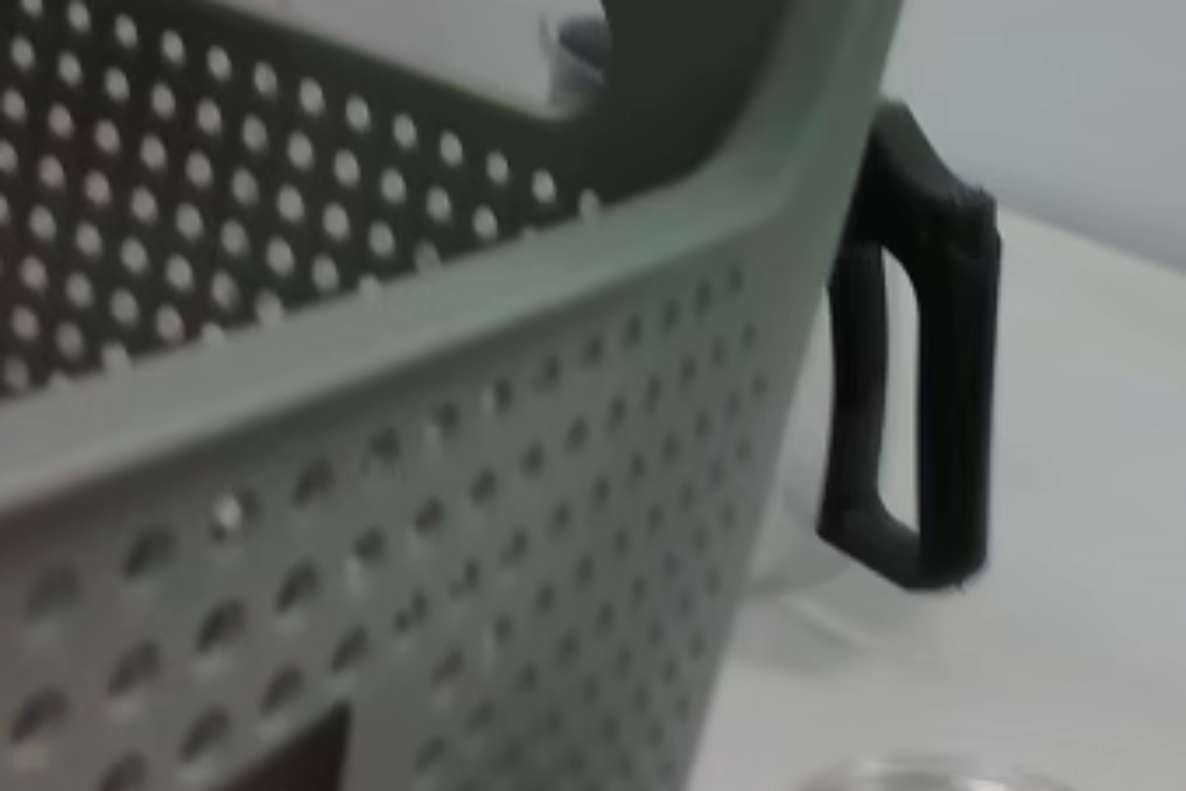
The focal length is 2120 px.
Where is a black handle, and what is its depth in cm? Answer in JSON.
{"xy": [918, 215], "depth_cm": 47.2}
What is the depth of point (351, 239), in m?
0.387
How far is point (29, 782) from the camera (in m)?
0.164
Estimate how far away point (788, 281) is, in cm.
29.3
